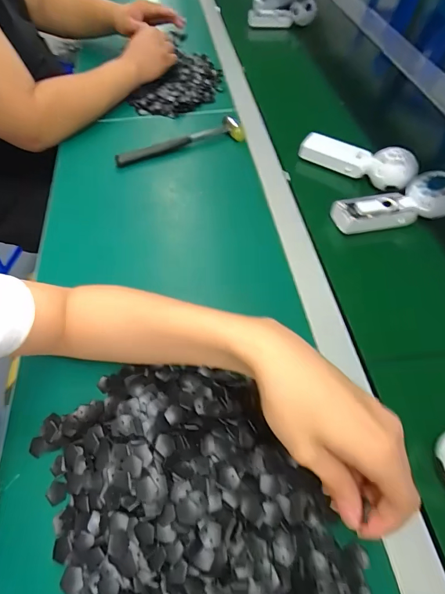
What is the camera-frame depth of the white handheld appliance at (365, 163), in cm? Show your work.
Edges: (298, 152), (418, 173)
Physical span across the line of sight ≈ 19.8 cm
Span in pixels = √((418 - 298)² + (173 - 152)²) = 122 px
Focal length ≈ 350 px
Distance = focal length × physical span / span in pixels = 350 × 19.8 / 122 = 56.8 cm
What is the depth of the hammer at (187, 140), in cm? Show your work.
Edges: (116, 155), (242, 127)
Physical span across the line of sight ≈ 23.6 cm
Span in pixels = √((242 - 116)² + (155 - 127)²) = 129 px
Distance = focal length × physical span / span in pixels = 350 × 23.6 / 129 = 64.0 cm
